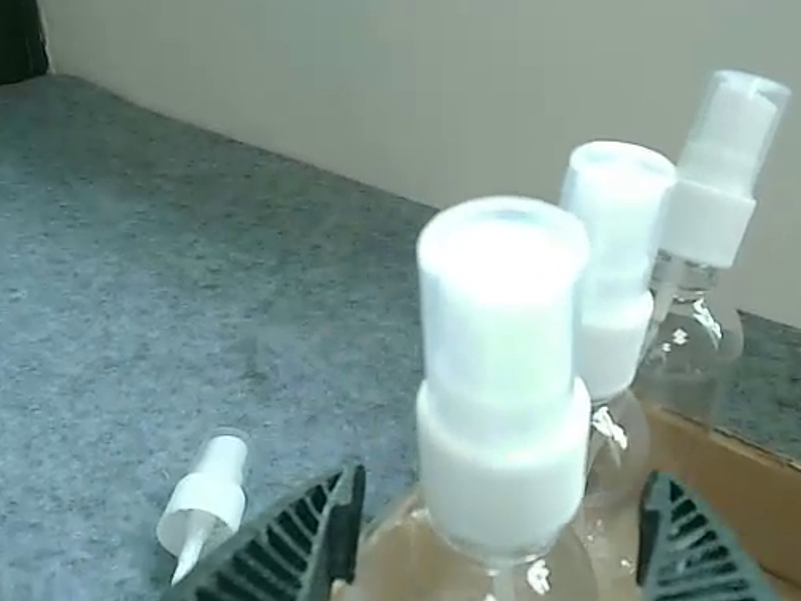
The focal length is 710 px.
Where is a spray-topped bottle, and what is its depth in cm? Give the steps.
Location: (693, 341)
Opposite edges: (678, 412), (742, 73)
Apparent span = √((742 − 678)² + (412 − 73)²) = 345 px
Actual span ≈ 8.2 cm
Distance = focal length × actual span / apparent span = 710 × 8.2 / 345 = 16.9 cm
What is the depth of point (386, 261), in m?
0.380
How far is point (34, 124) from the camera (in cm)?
50.3
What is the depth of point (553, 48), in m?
0.361
